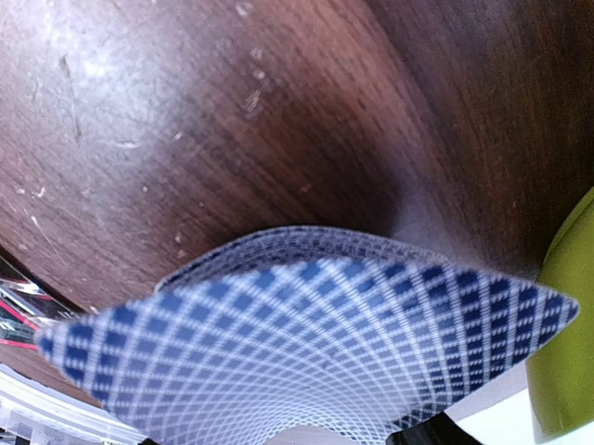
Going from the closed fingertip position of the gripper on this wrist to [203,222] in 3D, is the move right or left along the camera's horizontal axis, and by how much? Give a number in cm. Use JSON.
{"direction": "left", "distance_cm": 2.1}

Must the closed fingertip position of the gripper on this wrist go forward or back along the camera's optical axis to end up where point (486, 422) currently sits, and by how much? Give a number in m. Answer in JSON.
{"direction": "forward", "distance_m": 0.181}

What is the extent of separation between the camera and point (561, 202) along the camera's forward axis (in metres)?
0.068

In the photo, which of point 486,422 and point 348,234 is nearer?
point 348,234

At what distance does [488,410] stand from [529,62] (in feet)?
1.286

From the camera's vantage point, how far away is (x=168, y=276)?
0.223 ft

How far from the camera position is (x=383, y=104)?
48 millimetres

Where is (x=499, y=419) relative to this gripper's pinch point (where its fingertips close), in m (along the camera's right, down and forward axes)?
(0.230, 0.178, 0.174)

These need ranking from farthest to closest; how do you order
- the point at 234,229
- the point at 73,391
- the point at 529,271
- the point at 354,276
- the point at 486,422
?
the point at 486,422, the point at 73,391, the point at 529,271, the point at 234,229, the point at 354,276

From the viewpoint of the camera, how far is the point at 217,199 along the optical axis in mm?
56

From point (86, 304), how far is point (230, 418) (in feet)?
0.168

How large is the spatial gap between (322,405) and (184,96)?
0.076m

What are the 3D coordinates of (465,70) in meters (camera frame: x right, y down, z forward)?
(0.028, -0.025, 0.044)

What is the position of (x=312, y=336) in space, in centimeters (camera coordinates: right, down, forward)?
(0.2, 1.8, 4.6)

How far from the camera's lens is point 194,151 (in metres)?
0.049

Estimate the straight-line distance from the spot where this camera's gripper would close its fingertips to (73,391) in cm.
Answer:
13.6

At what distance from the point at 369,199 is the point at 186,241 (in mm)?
38

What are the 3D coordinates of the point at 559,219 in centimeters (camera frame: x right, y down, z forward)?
(7.7, 0.0, 7.2)

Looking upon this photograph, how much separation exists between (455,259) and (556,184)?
35 millimetres

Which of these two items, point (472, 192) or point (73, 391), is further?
point (73, 391)

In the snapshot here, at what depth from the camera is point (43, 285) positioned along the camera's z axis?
67 mm

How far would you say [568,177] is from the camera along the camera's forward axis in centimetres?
6.2

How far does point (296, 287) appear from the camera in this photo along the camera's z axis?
38mm

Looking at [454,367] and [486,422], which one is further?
[486,422]

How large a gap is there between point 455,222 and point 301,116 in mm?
44

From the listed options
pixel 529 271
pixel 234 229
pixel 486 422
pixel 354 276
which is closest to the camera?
pixel 354 276

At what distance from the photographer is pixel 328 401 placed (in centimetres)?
6.9
